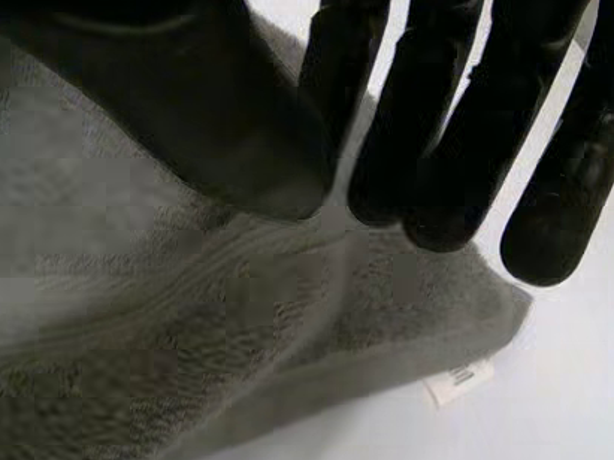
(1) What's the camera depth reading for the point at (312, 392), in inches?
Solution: 8.9
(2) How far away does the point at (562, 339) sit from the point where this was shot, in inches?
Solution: 12.7
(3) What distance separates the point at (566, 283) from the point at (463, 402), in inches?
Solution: 5.5
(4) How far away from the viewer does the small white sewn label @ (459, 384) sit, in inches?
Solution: 10.4
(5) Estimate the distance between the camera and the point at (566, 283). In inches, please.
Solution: 14.0
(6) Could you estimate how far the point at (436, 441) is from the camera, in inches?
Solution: 9.6
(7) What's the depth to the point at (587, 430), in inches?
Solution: 11.6
